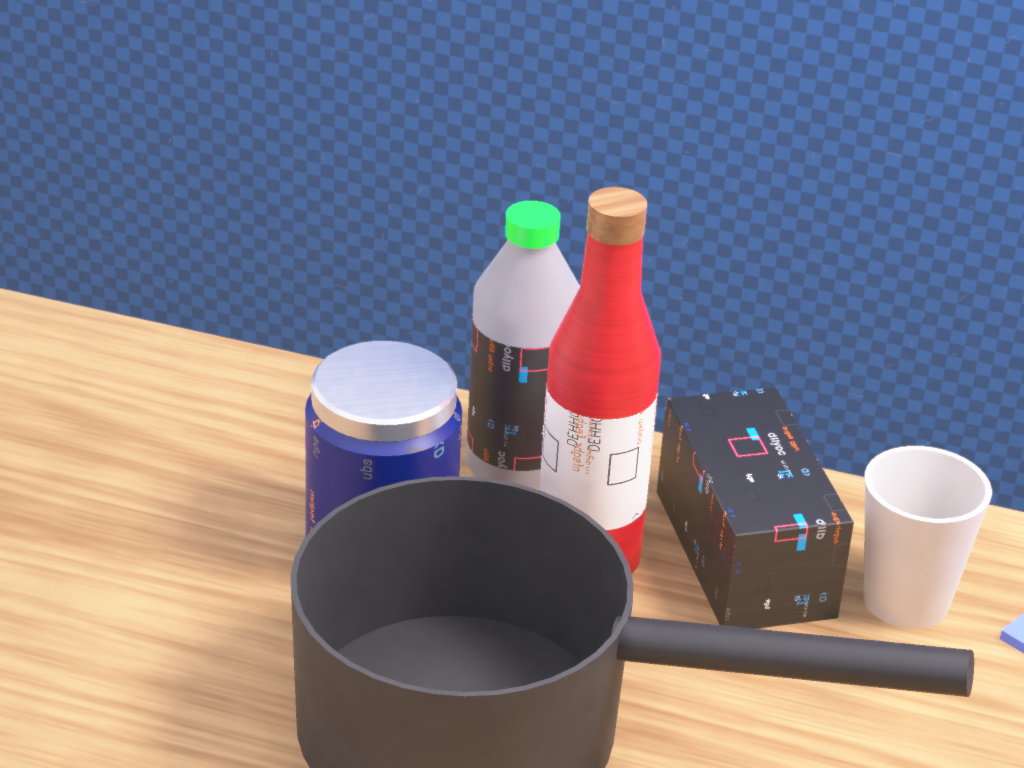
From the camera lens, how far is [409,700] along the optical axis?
109.7 cm

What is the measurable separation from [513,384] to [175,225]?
25.06 inches

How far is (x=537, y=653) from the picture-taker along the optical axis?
1.25 metres

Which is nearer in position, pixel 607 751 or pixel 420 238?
pixel 607 751

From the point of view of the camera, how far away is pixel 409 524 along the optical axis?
48.71 inches

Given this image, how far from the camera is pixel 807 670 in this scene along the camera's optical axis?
3.631 feet

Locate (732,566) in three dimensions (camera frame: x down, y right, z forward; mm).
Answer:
(98, 118, 1255)

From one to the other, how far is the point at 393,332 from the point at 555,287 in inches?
23.11

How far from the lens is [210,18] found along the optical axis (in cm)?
178.0

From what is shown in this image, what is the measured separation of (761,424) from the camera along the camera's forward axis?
132.7 centimetres

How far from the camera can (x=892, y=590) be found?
127.9 centimetres

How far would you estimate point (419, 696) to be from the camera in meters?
1.09

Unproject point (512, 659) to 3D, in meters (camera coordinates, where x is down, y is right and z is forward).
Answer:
(0.147, 0.000, 1.250)

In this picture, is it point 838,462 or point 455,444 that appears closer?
point 455,444

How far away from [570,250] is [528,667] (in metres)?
0.61

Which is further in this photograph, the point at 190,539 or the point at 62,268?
the point at 62,268

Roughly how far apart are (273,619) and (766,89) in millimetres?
608
